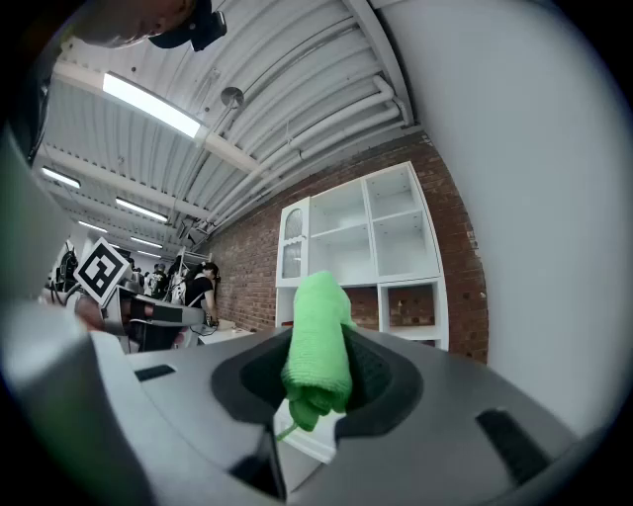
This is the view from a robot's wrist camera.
ok so the folded green cloth at x=318, y=346 and pixel x=366, y=136, which one is further away from the camera in this shot
Answer:
Pixel x=366, y=136
Compare the depth of pixel x=233, y=126 and pixel x=224, y=206; which is closer to the camera?
Answer:
Pixel x=233, y=126
I'm wondering how far pixel x=436, y=318 is from the folded green cloth at x=318, y=346. (in cm) Round it. Write numbers in words.
Answer:
Eighty-five centimetres
Camera-to-pixel x=209, y=170 range? (in cm) Round it. Write numbers in words.
Answer:
One hundred ninety centimetres
What depth does the camera see pixel x=436, y=318 at? (in cm) Round it. Write numbers in words.
Answer:
Sixty-one centimetres
Farther one, pixel x=262, y=340 or pixel x=201, y=279?
Answer:
Pixel x=201, y=279
